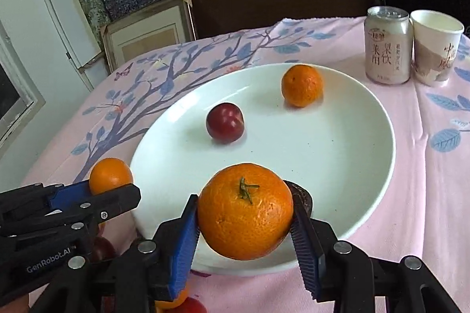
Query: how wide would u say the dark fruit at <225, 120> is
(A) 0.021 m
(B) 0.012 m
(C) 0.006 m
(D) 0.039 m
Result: D
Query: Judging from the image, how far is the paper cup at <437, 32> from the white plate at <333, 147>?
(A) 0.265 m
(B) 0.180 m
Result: B
